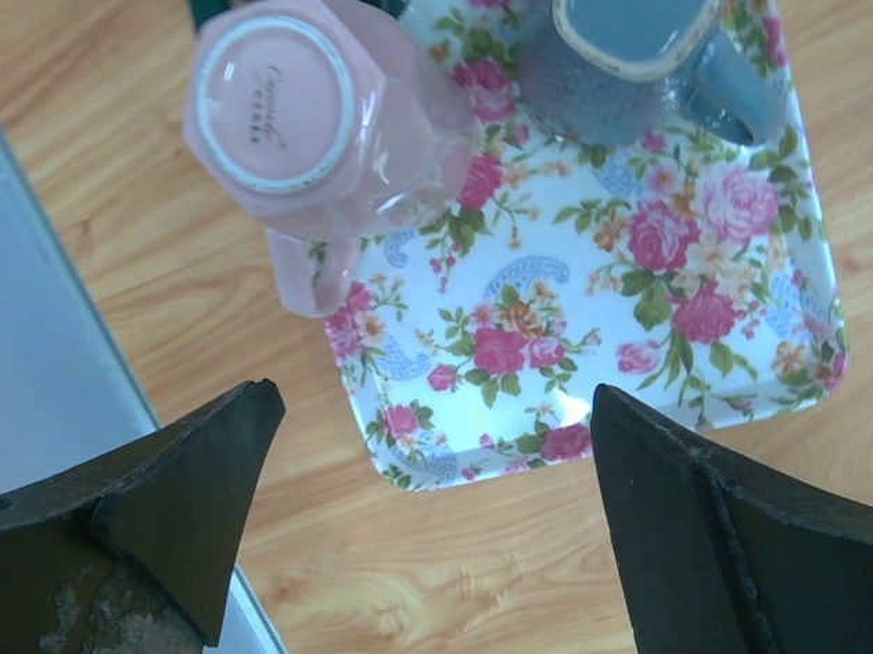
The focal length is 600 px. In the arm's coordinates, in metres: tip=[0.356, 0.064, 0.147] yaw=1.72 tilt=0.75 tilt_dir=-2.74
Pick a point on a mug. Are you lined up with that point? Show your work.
Mug: at (330, 121)
Going straight down, the gripper lands at: (492, 318)
Gap right in the image ≈ -0.033 m
Gap up in the image ≈ 0.070 m
Image right, in the arm's axes = (cos(yaw), sin(yaw)) = (cos(1.72), sin(1.72)) = (-0.149, 0.989)
Image up, in the arm's axes = (-sin(yaw), cos(yaw)) = (-0.989, -0.149)
Move = gap right × image right + gap up × image up = -0.033 × (-0.149, 0.989) + 0.070 × (-0.989, -0.149) = (-0.064, -0.043) m
Goal = tip + move = (0.356, 0.064) + (-0.064, -0.043) = (0.292, 0.021) m
Distance to move = √((-0.064)² + (-0.043)²) = 0.077 m
Lined up (within 0.02 m)? 0.077 ≥ 0.02, so no
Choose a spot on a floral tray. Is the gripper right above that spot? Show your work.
Floral tray: at (624, 269)
Going straight down, the gripper lands at: (492, 318)
Gap right in the image ≈ 0.057 m
Gap up in the image ≈ 0.024 m
Image right, in the arm's axes = (cos(yaw), sin(yaw)) = (cos(1.72), sin(1.72)) = (-0.149, 0.989)
Image up, in the arm's axes = (-sin(yaw), cos(yaw)) = (-0.989, -0.149)
Move = gap right × image right + gap up × image up = 0.057 × (-0.149, 0.989) + 0.024 × (-0.989, -0.149) = (-0.032, 0.053) m
Goal = tip + move = (0.356, 0.064) + (-0.032, 0.053) = (0.324, 0.117) m
Distance to move = √((-0.032)² + 0.053²) = 0.062 m
Lined up (within 0.02 m)? 0.062 ≥ 0.02, so no
